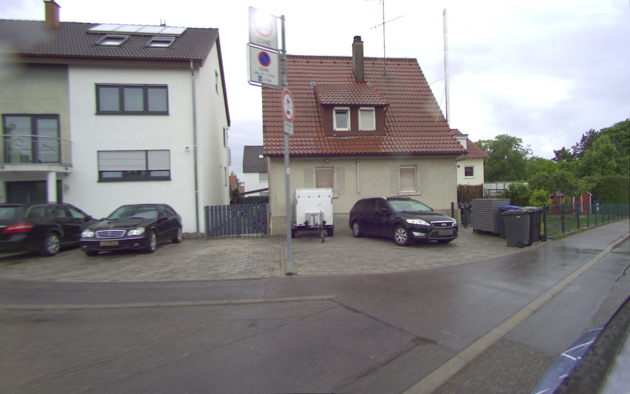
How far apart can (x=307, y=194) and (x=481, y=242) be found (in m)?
5.94

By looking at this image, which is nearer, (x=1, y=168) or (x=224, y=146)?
(x=1, y=168)

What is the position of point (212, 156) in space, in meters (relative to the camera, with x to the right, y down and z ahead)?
(-5.26, -1.87, 17.44)

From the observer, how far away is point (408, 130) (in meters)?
16.3

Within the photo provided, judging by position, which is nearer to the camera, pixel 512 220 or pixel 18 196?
pixel 512 220

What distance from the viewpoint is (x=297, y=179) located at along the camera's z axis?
1473 centimetres

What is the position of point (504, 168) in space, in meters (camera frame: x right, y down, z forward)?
(47.31, -5.74, 79.37)

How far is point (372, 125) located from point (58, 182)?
46.1 ft

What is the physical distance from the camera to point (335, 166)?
1498 centimetres

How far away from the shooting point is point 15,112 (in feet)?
43.4

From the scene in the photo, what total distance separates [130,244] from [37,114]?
9.21 meters

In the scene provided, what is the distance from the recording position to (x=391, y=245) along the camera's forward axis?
9.69 meters

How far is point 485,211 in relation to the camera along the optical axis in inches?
469

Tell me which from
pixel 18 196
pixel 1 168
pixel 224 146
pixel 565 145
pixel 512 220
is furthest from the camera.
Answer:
pixel 565 145

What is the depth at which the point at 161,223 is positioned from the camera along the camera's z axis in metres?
10.1

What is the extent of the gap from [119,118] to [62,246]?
6.17 meters

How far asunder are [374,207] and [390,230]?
1347mm

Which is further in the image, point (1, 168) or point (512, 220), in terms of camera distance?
point (1, 168)

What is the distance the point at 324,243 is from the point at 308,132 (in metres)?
6.65

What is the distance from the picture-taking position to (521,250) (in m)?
8.68

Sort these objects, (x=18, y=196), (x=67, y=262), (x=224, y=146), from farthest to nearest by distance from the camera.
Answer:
(x=224, y=146)
(x=18, y=196)
(x=67, y=262)

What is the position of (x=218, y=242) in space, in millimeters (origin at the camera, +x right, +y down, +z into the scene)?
(-3319, 1684, 11682)

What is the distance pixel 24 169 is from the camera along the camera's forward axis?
39.0ft
